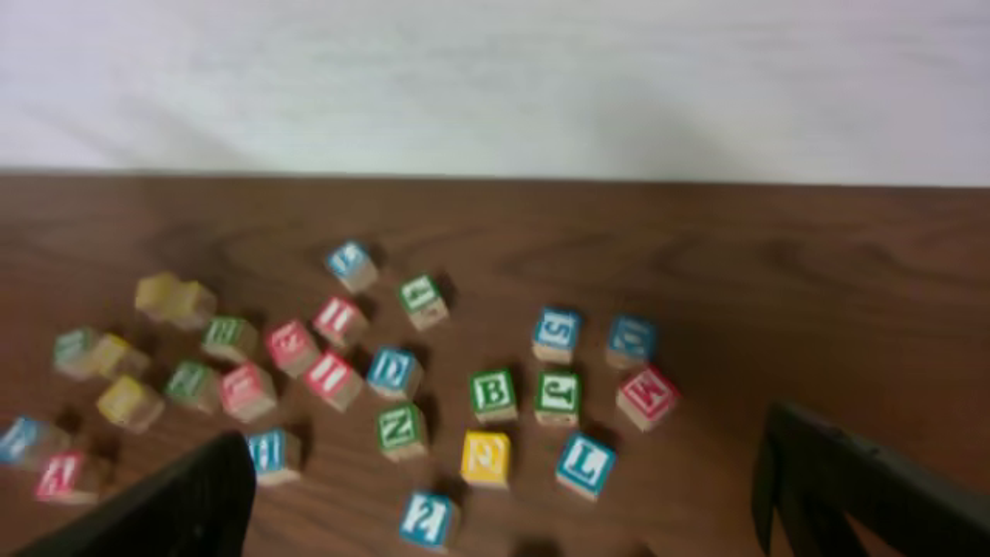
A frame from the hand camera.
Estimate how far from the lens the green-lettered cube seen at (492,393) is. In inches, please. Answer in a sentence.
Seen from the camera, the green-lettered cube seen at (492,393) lies at a depth of 14.3 in.
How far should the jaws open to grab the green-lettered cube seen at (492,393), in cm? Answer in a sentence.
Edge to edge, the green-lettered cube seen at (492,393) spans 3.0 cm.
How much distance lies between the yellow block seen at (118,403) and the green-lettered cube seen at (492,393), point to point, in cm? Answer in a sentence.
The 3D distance between the yellow block seen at (118,403) and the green-lettered cube seen at (492,393) comes to 30.8 cm.
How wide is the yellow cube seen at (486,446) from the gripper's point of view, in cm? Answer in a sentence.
Width-wise, the yellow cube seen at (486,446) comes in at 3.2 cm.
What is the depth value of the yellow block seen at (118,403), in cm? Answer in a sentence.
The estimated depth of the yellow block seen at (118,403) from the camera is 40.4 cm.
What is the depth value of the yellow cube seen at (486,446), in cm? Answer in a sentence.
The yellow cube seen at (486,446) sits 34.5 cm from the camera.
